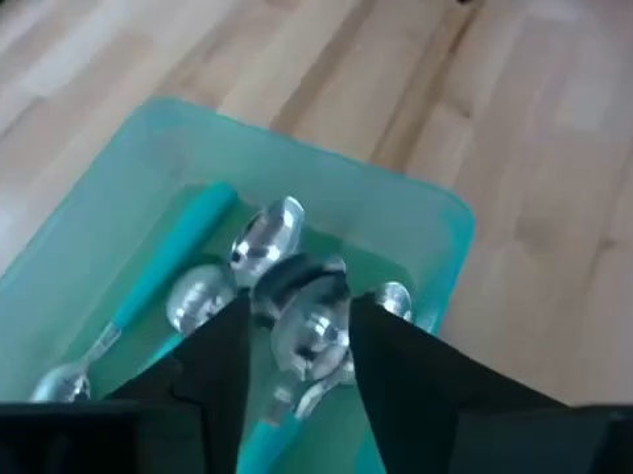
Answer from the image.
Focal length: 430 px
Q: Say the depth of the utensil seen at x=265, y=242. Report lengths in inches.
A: About 9.7 in.
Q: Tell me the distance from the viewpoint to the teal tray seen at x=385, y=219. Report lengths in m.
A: Somewhere near 0.264 m.
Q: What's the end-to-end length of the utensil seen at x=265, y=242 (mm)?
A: I make the utensil seen at x=265, y=242 about 55 mm.
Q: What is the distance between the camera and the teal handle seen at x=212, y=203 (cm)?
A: Looks like 26.9 cm.
